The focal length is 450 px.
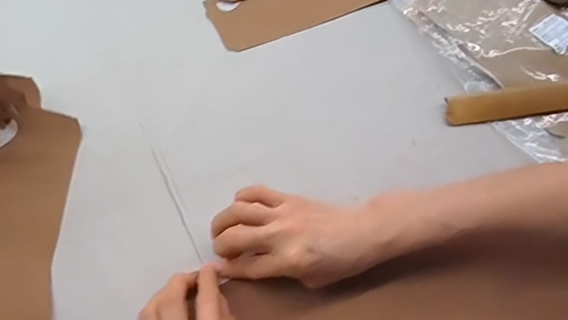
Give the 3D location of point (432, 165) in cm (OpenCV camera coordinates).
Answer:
(14.6, 0.6, 43.9)

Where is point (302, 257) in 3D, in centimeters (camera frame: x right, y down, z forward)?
(1.5, 7.5, 34.6)

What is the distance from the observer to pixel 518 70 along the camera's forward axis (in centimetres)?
46.9

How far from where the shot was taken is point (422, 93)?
0.461 meters

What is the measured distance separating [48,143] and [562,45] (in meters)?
0.533

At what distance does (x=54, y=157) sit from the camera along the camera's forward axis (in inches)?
17.14

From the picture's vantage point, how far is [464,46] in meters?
0.478

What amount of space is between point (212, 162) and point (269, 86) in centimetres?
9.7

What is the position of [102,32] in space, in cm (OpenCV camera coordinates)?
(-19.5, -13.7, 49.4)

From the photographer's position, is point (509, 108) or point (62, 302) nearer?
point (62, 302)

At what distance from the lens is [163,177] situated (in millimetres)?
431

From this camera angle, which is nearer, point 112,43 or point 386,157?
point 386,157

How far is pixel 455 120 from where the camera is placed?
0.457 m

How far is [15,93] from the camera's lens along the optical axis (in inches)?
16.34

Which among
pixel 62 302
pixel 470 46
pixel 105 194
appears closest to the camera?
pixel 62 302

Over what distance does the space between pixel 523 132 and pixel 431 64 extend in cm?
11.6

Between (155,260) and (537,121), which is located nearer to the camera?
(155,260)

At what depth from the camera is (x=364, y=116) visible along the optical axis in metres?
0.453

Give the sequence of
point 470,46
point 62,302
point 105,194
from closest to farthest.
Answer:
point 62,302
point 105,194
point 470,46

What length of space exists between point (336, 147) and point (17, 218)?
30.0cm

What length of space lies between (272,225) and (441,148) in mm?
197

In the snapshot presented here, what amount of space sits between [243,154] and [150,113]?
0.105 m

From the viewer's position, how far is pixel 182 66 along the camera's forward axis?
0.478 metres
